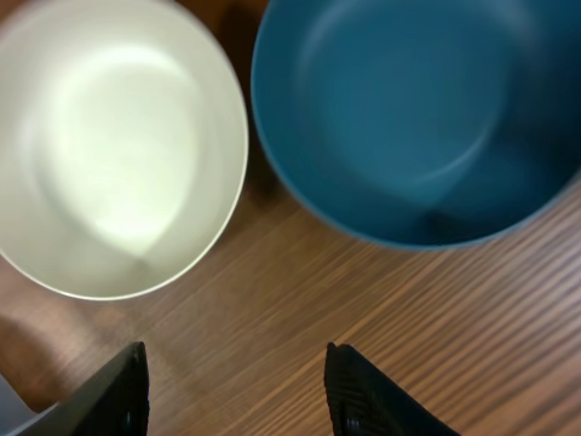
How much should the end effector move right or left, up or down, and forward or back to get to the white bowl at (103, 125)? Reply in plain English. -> Looks like 4.4 inches left, 0.4 inches up and 9.0 inches forward.
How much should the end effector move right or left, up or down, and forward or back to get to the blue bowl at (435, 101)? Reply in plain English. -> Looks like 5.0 inches right, 1.3 inches up and 8.1 inches forward.
